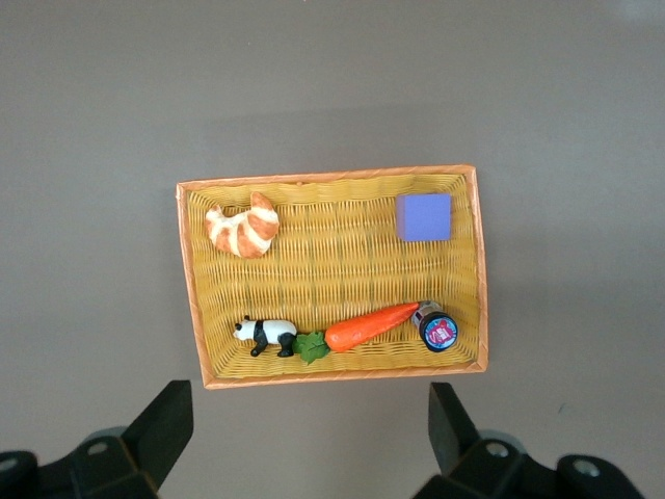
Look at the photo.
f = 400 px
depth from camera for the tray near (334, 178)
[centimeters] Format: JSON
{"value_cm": 52.8}

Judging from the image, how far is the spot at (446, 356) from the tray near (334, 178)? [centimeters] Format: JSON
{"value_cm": 29.4}

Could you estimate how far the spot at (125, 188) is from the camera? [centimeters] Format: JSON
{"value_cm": 58.4}

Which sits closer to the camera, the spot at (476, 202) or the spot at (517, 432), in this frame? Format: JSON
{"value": "spot at (476, 202)"}

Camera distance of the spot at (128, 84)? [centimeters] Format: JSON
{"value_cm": 56.9}

